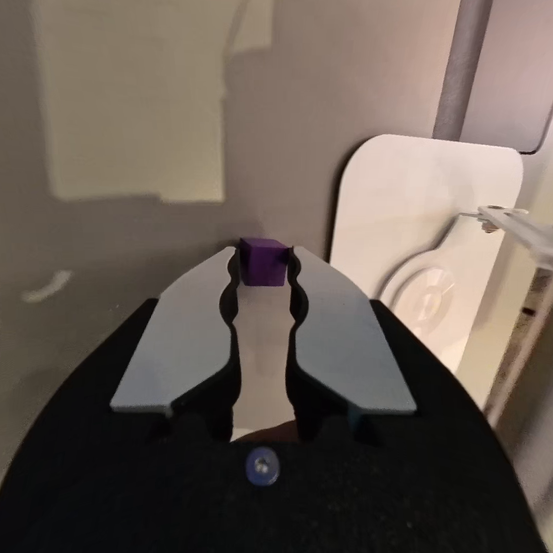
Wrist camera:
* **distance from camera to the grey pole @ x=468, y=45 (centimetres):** 16.6
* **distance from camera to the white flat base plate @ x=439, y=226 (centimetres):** 20.6
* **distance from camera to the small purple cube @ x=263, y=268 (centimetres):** 13.5
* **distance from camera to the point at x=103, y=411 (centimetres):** 6.0
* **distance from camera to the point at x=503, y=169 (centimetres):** 21.1
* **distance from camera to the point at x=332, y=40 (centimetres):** 13.4
